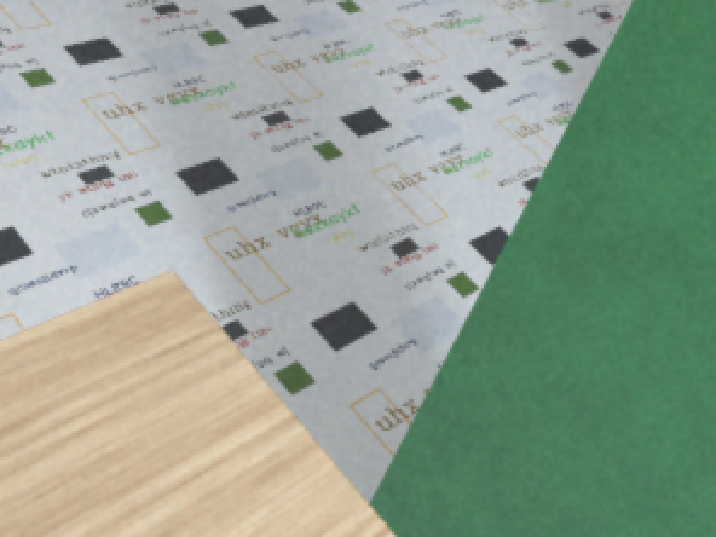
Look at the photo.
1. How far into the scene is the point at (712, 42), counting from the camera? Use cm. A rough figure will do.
59 cm
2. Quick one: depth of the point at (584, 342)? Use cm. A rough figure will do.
77 cm
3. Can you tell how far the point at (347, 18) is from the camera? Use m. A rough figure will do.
2.17 m
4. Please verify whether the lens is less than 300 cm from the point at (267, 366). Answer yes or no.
yes
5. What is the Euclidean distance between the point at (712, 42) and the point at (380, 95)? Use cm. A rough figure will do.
144 cm
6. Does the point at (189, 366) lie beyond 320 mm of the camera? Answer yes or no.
yes
